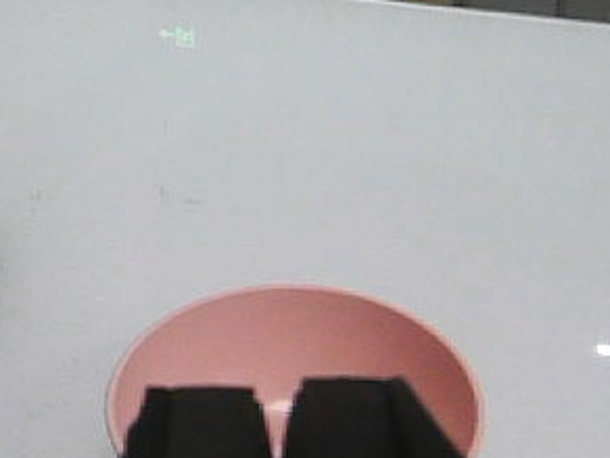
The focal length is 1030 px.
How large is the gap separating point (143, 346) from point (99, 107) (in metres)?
0.346

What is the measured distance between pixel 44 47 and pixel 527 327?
18.82 inches

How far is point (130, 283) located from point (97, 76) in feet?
0.909

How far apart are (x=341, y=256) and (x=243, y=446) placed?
1.510 feet

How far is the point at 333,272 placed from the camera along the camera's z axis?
545mm

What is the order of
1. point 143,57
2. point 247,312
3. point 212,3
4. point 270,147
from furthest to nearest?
point 212,3 > point 143,57 > point 270,147 > point 247,312

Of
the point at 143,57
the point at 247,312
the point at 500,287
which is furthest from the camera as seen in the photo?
the point at 143,57

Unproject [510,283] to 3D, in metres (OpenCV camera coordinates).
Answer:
(0.106, 0.028, 0.542)

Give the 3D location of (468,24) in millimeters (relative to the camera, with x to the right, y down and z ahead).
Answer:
(138, -173, 868)

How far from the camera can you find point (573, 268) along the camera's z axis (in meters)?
0.555

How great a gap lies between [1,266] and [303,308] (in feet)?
0.638

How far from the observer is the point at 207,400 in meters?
0.108

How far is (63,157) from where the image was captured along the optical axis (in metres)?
0.647

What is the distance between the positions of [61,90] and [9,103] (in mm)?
40

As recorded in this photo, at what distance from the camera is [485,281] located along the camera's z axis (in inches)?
21.39

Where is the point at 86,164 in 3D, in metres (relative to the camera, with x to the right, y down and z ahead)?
(-0.138, -0.041, 0.642)

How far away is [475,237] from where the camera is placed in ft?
1.901

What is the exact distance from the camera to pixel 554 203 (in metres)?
0.614

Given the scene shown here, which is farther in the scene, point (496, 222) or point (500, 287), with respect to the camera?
point (496, 222)

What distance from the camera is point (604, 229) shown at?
0.592 metres

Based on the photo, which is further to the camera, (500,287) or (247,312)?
(500,287)

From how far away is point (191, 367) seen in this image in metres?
0.423

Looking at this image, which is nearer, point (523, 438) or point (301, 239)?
point (523, 438)
